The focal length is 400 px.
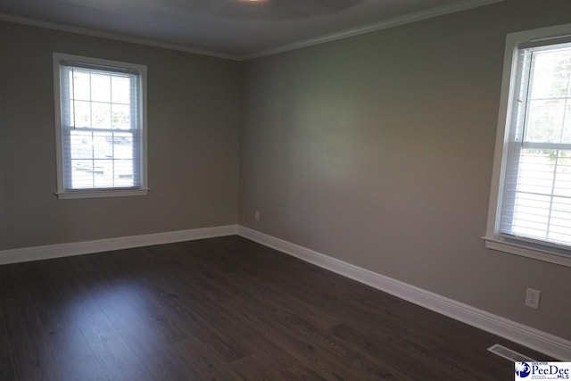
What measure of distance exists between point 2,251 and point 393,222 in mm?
3762

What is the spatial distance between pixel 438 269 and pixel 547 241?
0.82m

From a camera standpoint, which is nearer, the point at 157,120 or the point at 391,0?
the point at 391,0

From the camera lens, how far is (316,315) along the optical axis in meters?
3.05

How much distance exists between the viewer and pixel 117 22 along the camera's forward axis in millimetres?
3770

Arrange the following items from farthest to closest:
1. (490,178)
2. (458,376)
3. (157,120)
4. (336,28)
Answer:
(157,120), (336,28), (490,178), (458,376)

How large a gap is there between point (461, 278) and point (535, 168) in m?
0.96

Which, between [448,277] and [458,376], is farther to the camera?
[448,277]

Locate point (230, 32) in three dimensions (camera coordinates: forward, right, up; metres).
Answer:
(3.94, -0.54, 1.57)

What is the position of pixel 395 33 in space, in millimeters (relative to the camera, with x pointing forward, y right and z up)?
(3383, 937, 1336)

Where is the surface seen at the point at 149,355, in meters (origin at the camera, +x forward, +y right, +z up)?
(2.42, -0.83, -1.01)

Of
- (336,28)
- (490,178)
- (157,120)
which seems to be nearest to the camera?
(490,178)

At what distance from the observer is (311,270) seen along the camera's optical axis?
408cm

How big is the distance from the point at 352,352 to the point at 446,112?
74.4 inches

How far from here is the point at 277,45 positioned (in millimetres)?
4500

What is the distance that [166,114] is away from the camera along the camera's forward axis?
4699 millimetres

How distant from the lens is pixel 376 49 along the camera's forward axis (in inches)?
140

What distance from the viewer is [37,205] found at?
4039 millimetres

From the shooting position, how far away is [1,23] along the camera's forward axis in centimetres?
366

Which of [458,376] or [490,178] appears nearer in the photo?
[458,376]

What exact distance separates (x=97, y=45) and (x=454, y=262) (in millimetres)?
4029

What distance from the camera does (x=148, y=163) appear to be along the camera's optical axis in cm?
465

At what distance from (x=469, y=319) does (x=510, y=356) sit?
1.49 ft
